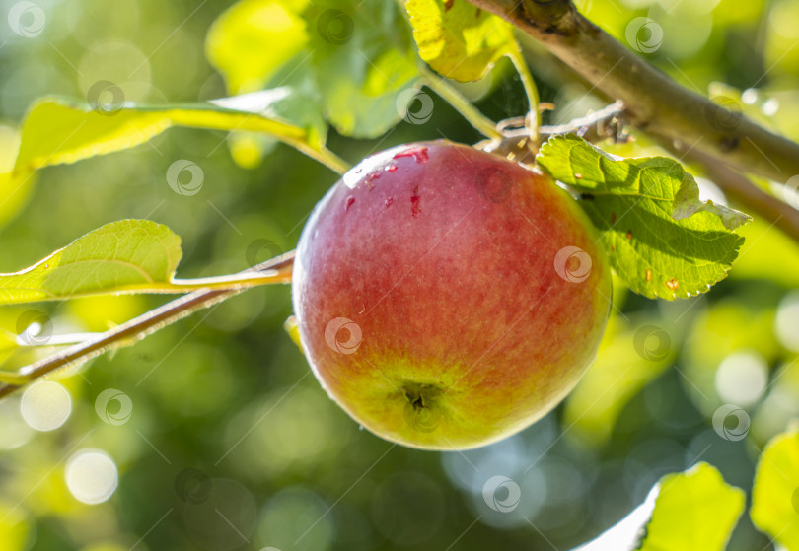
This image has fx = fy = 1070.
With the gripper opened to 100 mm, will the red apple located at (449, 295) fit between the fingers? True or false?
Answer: true
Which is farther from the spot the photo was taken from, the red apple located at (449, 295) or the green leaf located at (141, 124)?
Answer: Looks like the green leaf.
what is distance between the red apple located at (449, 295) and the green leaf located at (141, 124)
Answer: The distance is about 9.9 cm.
